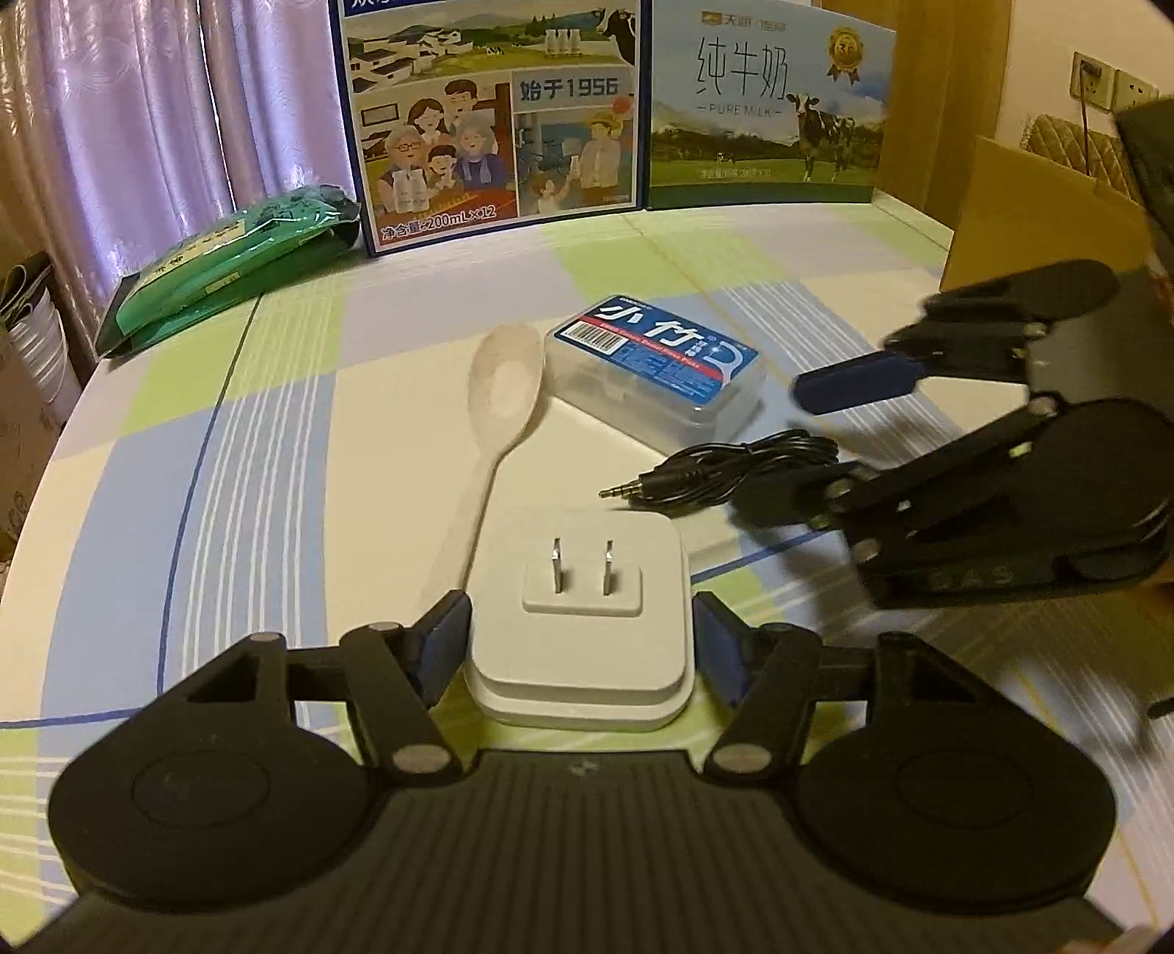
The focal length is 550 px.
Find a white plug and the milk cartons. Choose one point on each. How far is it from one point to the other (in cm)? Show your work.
White plug: pixel (580, 624), depth ≈ 13.2 cm
Milk cartons: pixel (499, 117), depth ≈ 32.8 cm
Difference in the image plane ≈ 29.4 cm
Depth difference = 32.8 − 13.2 = 19.6 cm
Total distance = √(difference in the image plane² + depth difference²) = √(29.4² + 19.6²) = 35.3 cm
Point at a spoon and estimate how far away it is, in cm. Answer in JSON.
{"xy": [499, 411], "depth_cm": 23.4}
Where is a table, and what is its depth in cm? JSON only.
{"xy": [220, 477], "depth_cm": 21.1}
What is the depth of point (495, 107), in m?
0.32
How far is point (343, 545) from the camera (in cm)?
18.8
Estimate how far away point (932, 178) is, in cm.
66.5
